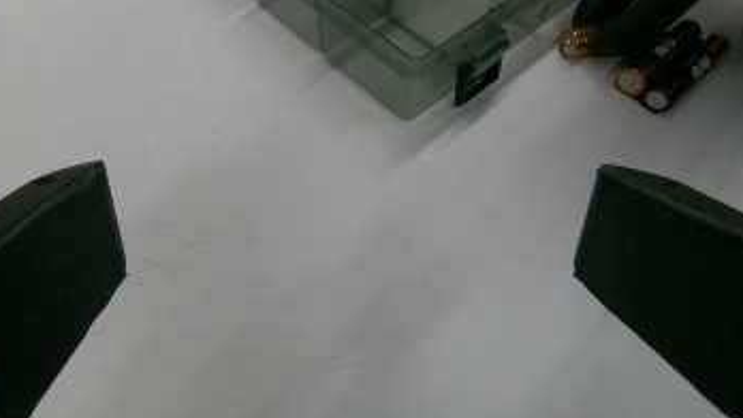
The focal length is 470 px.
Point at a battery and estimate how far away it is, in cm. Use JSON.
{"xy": [647, 65], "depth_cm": 21.4}
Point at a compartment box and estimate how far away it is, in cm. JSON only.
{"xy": [415, 24], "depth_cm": 24.3}
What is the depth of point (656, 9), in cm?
21.1
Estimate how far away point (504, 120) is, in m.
0.22
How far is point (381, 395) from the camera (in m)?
0.17
